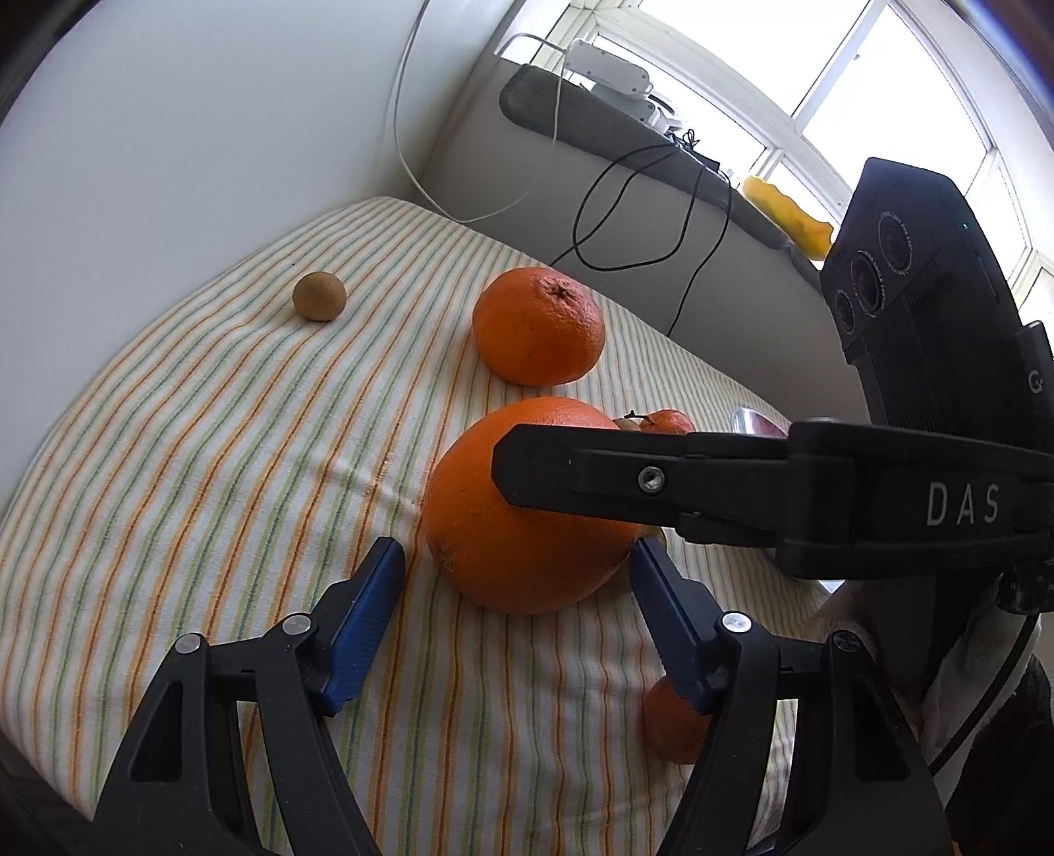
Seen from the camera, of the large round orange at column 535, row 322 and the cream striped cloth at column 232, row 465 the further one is the large round orange.
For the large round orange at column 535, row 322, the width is 6.9 cm.
